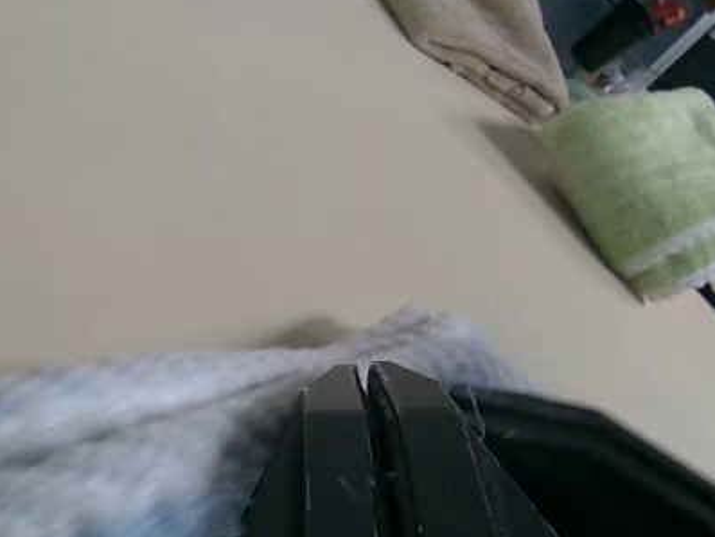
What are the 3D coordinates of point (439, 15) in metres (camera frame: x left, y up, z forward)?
(-0.056, 0.177, 0.516)

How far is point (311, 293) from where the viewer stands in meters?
0.17

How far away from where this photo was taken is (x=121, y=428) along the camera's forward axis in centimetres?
7.9

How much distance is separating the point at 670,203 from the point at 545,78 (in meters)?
0.19

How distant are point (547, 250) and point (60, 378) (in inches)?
12.44

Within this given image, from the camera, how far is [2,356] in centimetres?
9.5

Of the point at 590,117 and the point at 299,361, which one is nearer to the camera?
the point at 299,361

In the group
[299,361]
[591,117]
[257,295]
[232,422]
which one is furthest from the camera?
[591,117]

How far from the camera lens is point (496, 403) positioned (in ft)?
0.40

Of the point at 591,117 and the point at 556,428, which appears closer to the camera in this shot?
the point at 556,428

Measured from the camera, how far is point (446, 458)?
70 mm

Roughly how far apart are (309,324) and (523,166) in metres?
0.35

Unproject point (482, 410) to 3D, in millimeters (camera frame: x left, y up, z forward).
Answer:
(-21, -24, 120)

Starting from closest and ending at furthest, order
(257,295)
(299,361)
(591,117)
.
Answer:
(299,361), (257,295), (591,117)

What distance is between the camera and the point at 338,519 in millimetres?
62

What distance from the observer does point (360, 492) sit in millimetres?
66

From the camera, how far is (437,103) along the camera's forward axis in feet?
1.42

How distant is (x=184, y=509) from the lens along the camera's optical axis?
70mm

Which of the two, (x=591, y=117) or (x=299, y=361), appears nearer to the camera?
(x=299, y=361)

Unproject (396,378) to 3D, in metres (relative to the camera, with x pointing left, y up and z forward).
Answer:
(-0.005, -0.014, 0.092)

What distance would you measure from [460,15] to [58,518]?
53.1 cm

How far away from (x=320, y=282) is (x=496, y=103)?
43.0 cm

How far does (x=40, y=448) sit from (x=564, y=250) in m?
0.36
